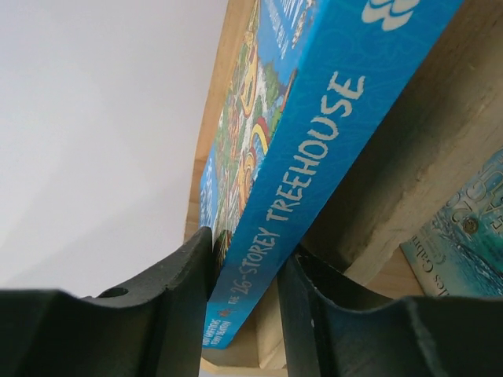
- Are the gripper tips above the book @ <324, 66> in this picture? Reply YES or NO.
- NO
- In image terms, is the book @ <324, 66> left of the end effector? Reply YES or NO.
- NO
